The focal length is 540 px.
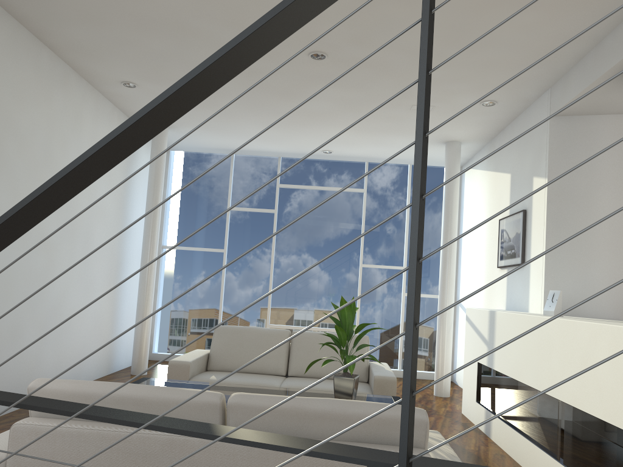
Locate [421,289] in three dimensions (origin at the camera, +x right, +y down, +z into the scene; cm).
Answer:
(125, 47, 609)

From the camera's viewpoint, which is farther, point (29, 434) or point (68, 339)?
point (68, 339)

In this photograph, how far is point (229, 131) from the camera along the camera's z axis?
530 cm

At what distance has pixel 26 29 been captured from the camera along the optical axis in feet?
11.0

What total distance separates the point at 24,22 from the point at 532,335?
3498 millimetres

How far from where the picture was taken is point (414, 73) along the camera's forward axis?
3649 millimetres

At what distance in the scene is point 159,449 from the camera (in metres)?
1.61

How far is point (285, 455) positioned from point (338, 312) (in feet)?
5.03

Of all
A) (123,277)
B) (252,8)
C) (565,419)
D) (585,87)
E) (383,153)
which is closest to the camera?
(565,419)

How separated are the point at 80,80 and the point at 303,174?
275 cm

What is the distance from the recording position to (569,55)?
3234mm

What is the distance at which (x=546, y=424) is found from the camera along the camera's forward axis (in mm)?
2775

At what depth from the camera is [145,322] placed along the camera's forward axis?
200 inches

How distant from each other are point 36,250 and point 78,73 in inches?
54.6

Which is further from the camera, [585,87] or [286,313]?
[286,313]

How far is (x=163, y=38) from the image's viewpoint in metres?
3.36

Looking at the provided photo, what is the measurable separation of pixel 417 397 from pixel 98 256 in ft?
10.0

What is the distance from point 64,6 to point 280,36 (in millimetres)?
2974

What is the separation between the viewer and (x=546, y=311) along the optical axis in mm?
3173

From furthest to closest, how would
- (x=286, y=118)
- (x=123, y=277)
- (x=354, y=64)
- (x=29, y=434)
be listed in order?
(x=123, y=277) > (x=286, y=118) > (x=354, y=64) > (x=29, y=434)

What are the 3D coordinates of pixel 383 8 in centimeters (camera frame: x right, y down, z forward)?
(38, -126, 284)

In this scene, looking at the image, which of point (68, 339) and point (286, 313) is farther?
point (286, 313)

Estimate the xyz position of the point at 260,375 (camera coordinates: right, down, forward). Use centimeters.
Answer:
(-39, 97, 411)
